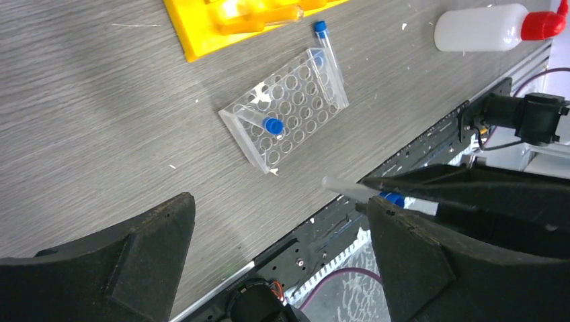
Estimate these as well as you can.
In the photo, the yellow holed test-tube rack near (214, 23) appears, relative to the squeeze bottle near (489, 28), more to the left.
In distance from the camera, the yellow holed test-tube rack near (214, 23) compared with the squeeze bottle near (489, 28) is closer.
